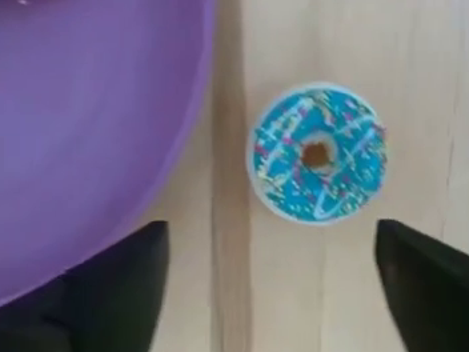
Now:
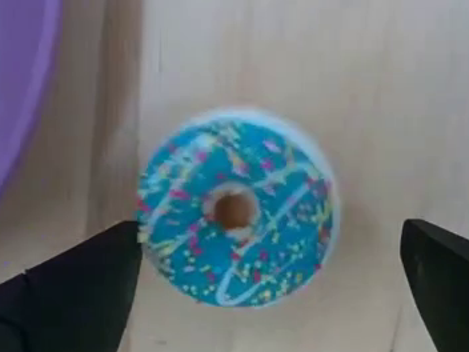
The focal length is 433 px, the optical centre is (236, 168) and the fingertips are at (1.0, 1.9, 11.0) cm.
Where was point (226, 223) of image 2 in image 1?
[311, 164]
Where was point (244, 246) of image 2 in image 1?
[330, 175]
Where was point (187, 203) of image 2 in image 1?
[292, 148]
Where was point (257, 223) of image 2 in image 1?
[337, 160]
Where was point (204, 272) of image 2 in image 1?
[306, 194]
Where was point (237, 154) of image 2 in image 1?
[328, 109]
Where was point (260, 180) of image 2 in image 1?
[342, 127]
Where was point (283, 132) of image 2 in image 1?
[354, 96]
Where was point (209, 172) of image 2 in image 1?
[308, 124]
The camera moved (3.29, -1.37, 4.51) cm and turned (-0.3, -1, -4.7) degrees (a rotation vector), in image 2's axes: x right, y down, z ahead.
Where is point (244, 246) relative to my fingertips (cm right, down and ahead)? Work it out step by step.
Match in image 1: (330, 175)
Lens distortion: small
Corrected for the turn = (330, 175) rotated by (0.3, 1, 4.7) degrees = (337, 181)
Shift in x = 337 − 244 = 93 px
Pixels from centre = 337 − 236 = 101 px
Depth = (focal length × move right − pixels from centre × move ahead) / shift = (433 × 3.29 − 101 × 4.51) / 93 = (1424.57 − 455.51) / 93 = 969.06 / 93 = 10.4 cm
Right of the camera = (x − centre x) × depth / focal length = (244 − 236) × 10.4 / 433 = 0.2 cm
Down from the camera = (y − centre y) × depth / focal length = (246 − 168) × 10.4 / 433 = 1.9 cm
Offset = (right, down, depth) − fingertips = (0.2, 1.9, 10.4) − (1.0, 1.9, 11.0) = (-0.8, 0.0, -0.6) cm
Between the fingers? yes
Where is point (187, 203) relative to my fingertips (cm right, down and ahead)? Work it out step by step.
Match in image 1: (292, 148)
Lens distortion: small
Corrected for the turn = (292, 148) rotated by (0.3, 1, 4.7) degrees = (301, 151)
Shift in x = 301 − 187 = 114 px
Pixels from centre = 301 − 236 = 65 px
Depth = (focal length × move right − pixels from centre × move ahead) / shift = (433 × 3.29 − 65 × 4.51) / 114 = (1424.57 − 293.15) / 114 = 1131.42 / 114 = 9.9 cm
Right of the camera = (x − centre x) × depth / focal length = (187 − 236) × 9.9 / 433 = -1.1 cm
Down from the camera = (y − centre y) × depth / focal length = (203 − 168) × 9.9 / 433 = 0.8 cm
Offset = (right, down, depth) − fingertips = (-1.1, 0.8, 9.9) − (1.0, 1.9, 11.0) = (-2.1, -1.1, -1.1) cm
Between the fingers? maybe
